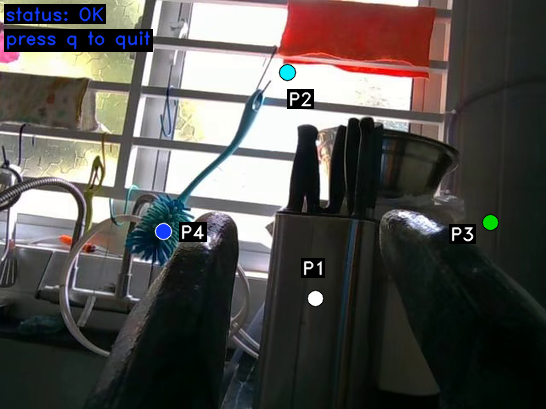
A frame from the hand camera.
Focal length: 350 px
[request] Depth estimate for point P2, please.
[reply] 71.4 cm
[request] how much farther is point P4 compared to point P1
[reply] 10.9 cm
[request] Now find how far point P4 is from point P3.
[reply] 54.0 cm
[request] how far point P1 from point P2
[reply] 52.9 cm
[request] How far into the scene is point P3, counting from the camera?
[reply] 58.5 cm
